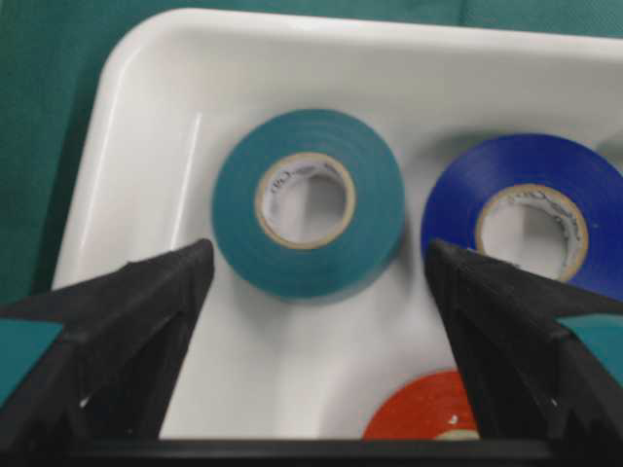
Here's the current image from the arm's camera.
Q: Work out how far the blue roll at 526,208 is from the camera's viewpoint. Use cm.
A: Approximately 22.2 cm.
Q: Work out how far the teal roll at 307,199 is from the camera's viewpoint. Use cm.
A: Approximately 23.9 cm.
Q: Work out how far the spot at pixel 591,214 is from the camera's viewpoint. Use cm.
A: Approximately 20.6 cm.
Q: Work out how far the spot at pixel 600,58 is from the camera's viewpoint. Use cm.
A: Approximately 19.4 cm.
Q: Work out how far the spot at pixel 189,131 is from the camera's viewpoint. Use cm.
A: Approximately 25.1 cm.
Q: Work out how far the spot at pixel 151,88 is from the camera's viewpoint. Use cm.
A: Approximately 22.7 cm.
